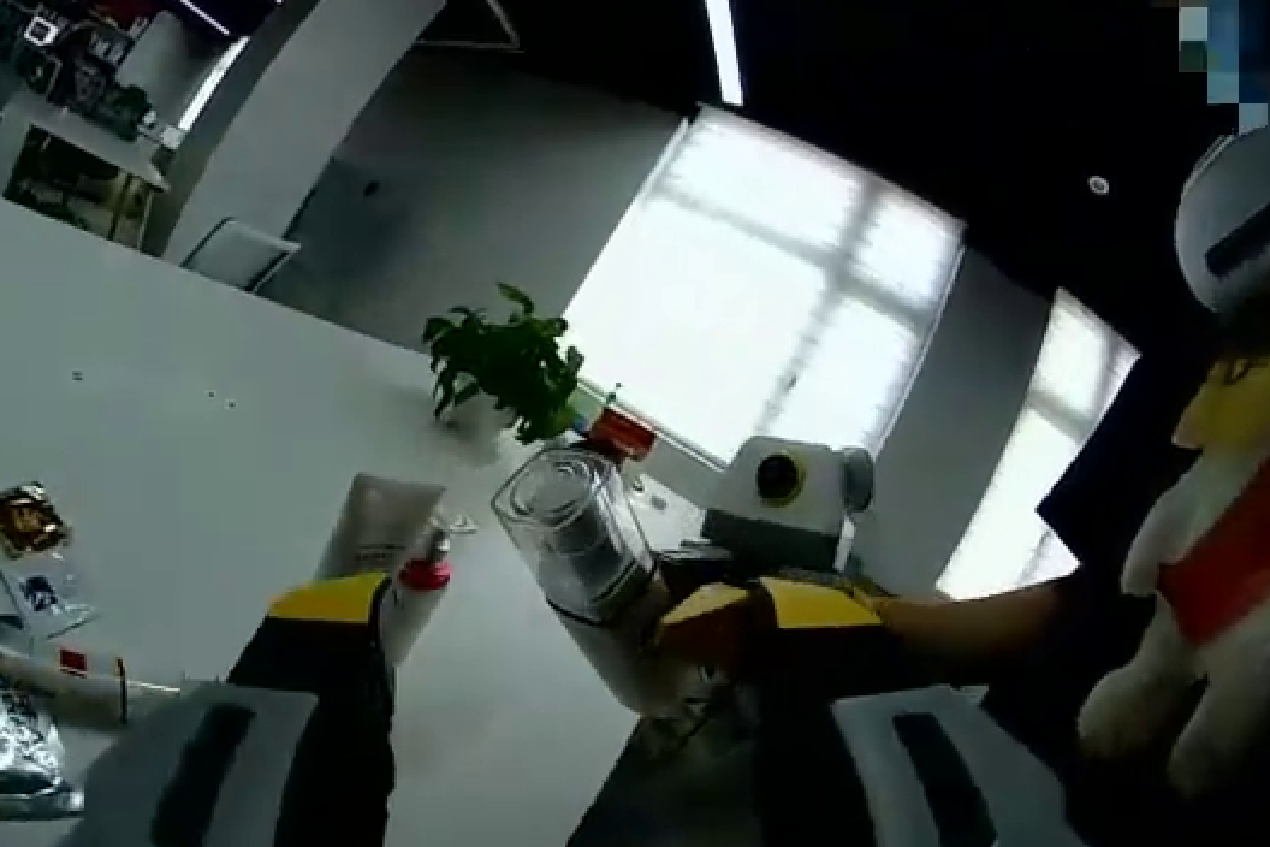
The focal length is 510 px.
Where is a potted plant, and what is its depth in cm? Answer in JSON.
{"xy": [503, 371], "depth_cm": 104.3}
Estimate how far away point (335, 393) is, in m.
0.852
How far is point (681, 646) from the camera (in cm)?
13.0
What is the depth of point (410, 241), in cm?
309.2
